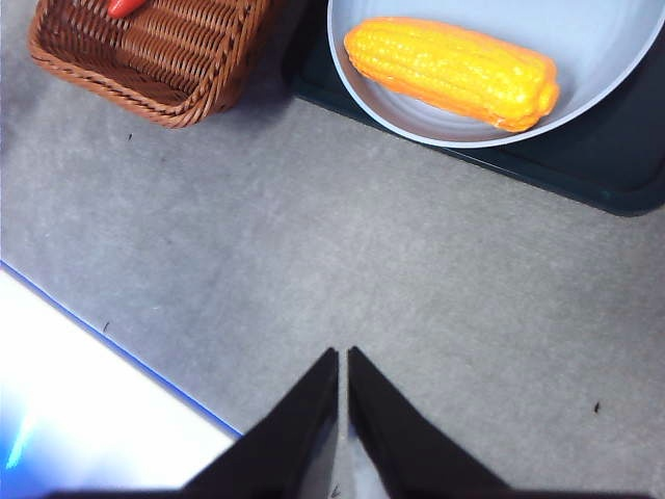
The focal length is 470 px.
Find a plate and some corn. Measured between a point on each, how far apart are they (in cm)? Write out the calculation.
Plate: pixel (612, 42), depth ≈ 26.9 cm
Corn: pixel (452, 71), depth ≈ 26.3 cm
Offset in the image plane ≈ 9.5 cm
Depth offset = 26.9 - 26.3 = 0.6 cm
Total distance = sqrt(offset in the image plane^2 + depth offset^2) = sqrt(9.5^2 + 0.6^2) = 9.5 cm
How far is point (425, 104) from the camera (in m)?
0.31
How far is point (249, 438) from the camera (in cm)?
7.8
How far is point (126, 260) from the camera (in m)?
0.38
